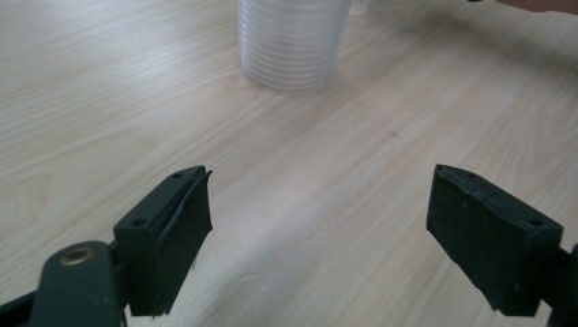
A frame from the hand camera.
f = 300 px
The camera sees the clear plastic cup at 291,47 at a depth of 18 centimetres.
